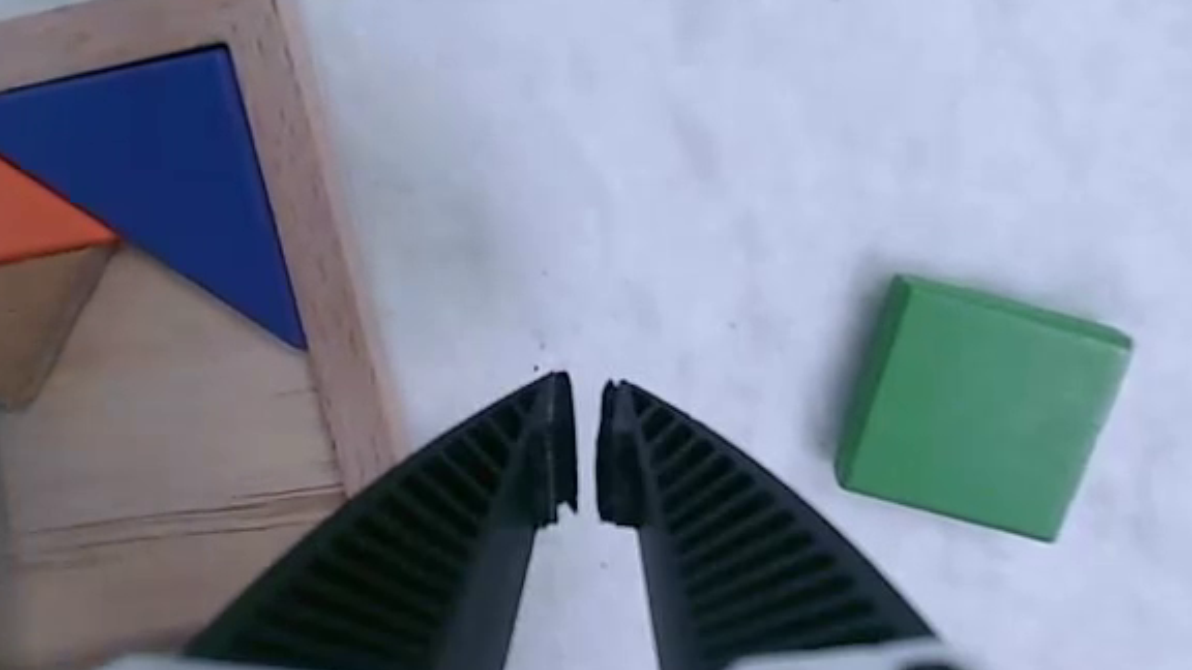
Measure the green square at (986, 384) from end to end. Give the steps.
Actual size: about 3.6 cm
Opposite edges: (950, 517), (1010, 300)
Size in the image = sqrt((1010 - 950)^2 + (517 - 300)^2) = 225 px
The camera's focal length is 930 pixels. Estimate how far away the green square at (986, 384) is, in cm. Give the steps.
Depth = focal length * actual size / size in the image = 930 * 3.6 / 225 = 14.9 cm
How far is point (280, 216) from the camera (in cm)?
14.3
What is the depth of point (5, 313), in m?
0.150
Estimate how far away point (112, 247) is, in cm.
14.9
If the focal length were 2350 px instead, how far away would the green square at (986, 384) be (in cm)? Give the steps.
Depth = focal length * actual size / size in the image = 2350 * 3.6 / 225 = 37.6 cm
